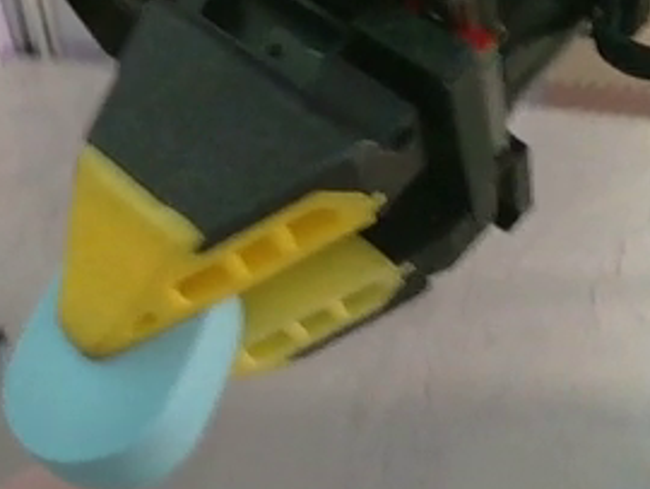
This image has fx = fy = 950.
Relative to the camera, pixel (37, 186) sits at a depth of 63.2 centimeters.
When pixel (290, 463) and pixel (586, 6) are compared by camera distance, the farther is pixel (290, 463).
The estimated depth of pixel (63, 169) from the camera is 64.9 centimeters.
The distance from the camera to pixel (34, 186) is 63.2 centimeters.
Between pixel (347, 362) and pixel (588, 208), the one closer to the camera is pixel (347, 362).
